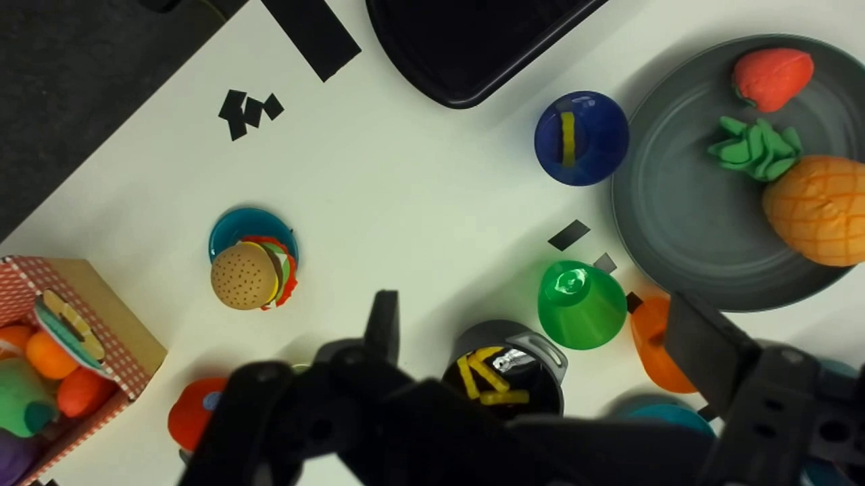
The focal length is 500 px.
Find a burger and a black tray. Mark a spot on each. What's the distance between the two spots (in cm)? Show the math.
Burger: pixel (253, 268), depth ≈ 47.0 cm
Black tray: pixel (457, 42), depth ≈ 47.8 cm
Difference across the image ≈ 29.2 cm
Depth difference = 47.8 − 47.0 = 0.8 cm
Distance = √(difference across the image² + depth difference²) = √(29.2² + 0.8²) = 29.2 cm
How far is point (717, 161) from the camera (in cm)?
47.5
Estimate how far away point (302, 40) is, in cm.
49.2
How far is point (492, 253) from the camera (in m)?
0.517
